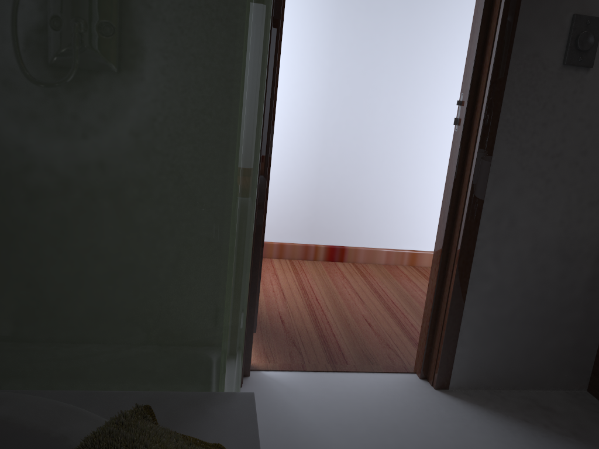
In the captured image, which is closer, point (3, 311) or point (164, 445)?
point (164, 445)

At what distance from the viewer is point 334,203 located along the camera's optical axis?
3433mm

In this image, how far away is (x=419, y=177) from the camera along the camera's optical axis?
3.47m

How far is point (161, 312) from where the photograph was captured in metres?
1.01

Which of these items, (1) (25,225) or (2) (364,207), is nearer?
(1) (25,225)

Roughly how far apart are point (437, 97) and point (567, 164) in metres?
1.61

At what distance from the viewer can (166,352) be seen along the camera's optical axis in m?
1.03

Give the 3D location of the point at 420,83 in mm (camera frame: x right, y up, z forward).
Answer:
(773, 900, 3319)

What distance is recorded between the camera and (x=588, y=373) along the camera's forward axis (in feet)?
6.93

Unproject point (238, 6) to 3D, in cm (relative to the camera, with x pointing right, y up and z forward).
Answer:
(-11, 38, 89)

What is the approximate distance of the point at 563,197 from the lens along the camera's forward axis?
6.24 feet

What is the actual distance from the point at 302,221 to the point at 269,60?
6.13 feet

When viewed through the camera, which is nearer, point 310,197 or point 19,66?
point 19,66

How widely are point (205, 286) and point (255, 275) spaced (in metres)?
0.88

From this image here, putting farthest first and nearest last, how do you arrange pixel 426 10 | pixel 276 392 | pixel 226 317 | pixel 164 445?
pixel 426 10, pixel 276 392, pixel 226 317, pixel 164 445

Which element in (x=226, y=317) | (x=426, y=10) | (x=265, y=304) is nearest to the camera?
(x=226, y=317)

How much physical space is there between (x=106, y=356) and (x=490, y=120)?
1433 millimetres

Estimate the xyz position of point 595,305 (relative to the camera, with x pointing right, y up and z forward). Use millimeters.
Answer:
(1161, -318, 2036)

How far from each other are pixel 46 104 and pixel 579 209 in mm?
1807

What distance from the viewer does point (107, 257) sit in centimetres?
96

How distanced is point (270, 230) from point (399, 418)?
1.81 m

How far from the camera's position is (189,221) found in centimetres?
97

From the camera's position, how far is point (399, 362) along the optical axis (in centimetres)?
220
